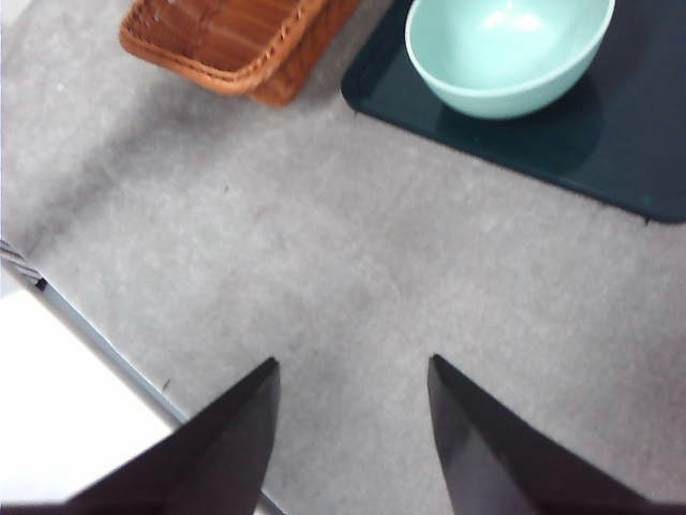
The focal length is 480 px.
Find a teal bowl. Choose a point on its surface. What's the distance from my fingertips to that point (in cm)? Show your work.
Where the fingertips would meet: at (355, 372), depth ~ 12.3 cm
Teal bowl: at (496, 58), depth ~ 34.5 cm
Ahead = object depth - fingertip depth = 34.5 - 12.3 = 22.2 cm
Right of the fingertips ~ 10.2 cm
Down from the fingertips ~ -17.0 cm
Straight-line distance = sqrt(ahead**2 + right**2 + down**2) = sqrt(22.2**2 + 10.2**2 + (-17.0)**2) = 29.8 cm
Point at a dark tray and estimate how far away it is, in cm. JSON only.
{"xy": [608, 142], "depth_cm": 29.6}
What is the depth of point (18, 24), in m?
0.63
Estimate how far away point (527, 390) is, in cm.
26.5
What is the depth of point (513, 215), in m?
0.30
